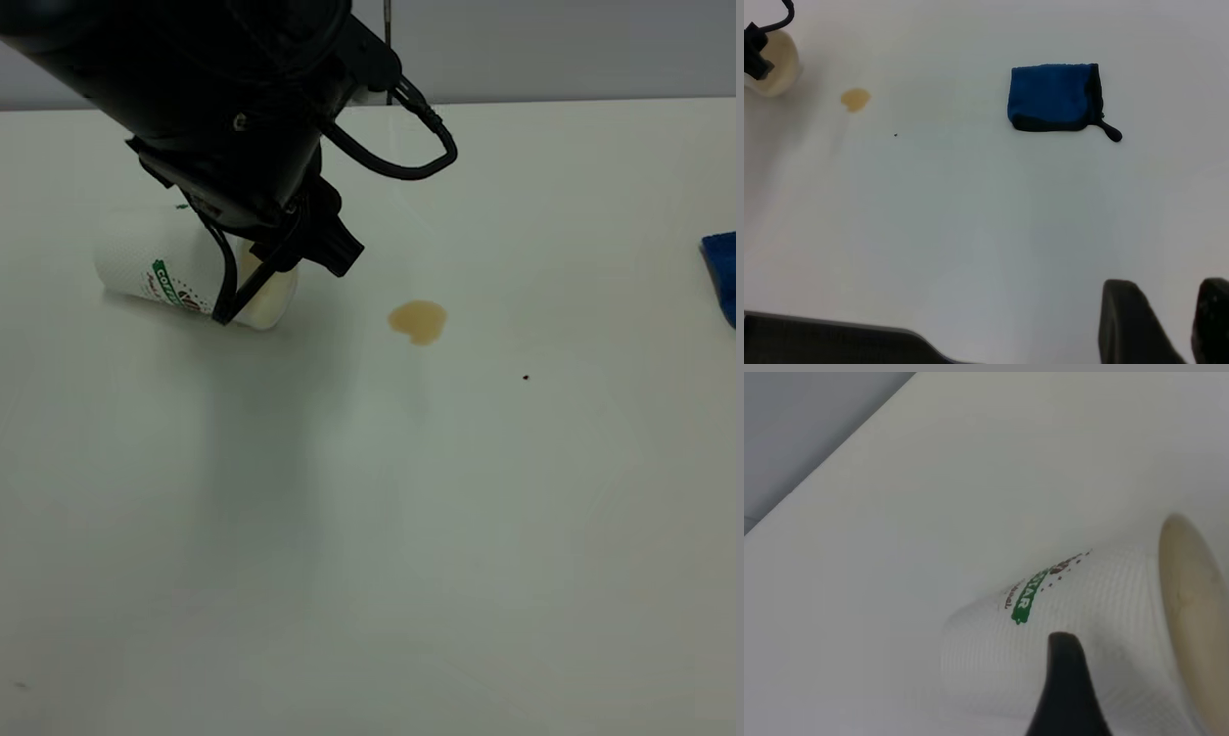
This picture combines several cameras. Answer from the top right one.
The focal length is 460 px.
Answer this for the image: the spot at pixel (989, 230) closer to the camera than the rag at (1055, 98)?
yes
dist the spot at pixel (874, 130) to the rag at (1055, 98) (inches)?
9.6
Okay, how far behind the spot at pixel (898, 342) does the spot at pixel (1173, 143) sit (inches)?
5.0
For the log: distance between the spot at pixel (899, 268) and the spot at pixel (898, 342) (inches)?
3.1
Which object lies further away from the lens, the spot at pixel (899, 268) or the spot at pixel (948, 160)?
spot at pixel (948, 160)
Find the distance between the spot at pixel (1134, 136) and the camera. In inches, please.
23.4
